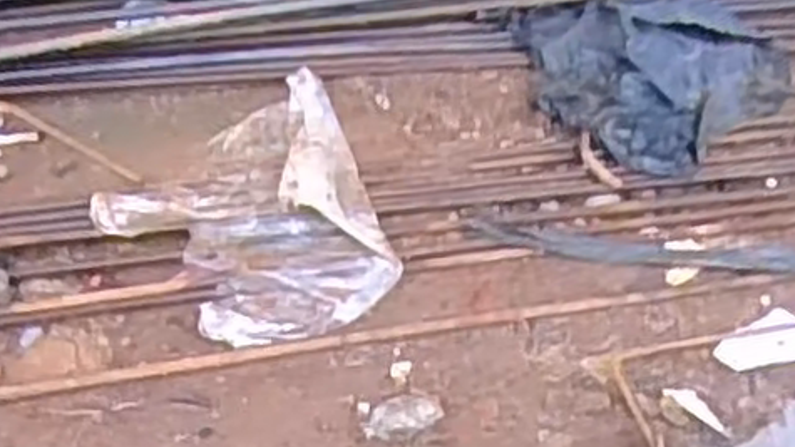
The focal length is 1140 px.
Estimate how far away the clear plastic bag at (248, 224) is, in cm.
84.4
